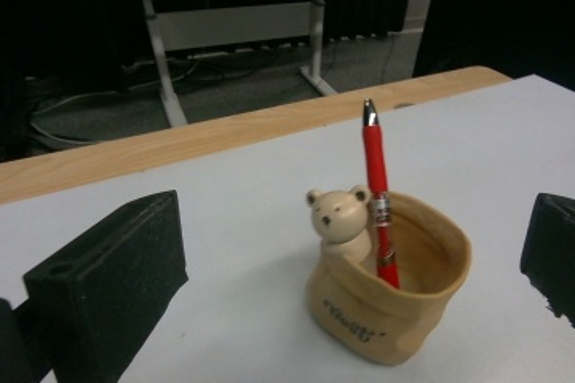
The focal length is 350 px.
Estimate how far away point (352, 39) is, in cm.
241.8
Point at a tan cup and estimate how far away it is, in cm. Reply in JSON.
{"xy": [382, 318], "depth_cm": 17.4}
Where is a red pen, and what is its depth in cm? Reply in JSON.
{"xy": [377, 174], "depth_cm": 19.0}
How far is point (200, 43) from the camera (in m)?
1.55
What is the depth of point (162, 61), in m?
1.47
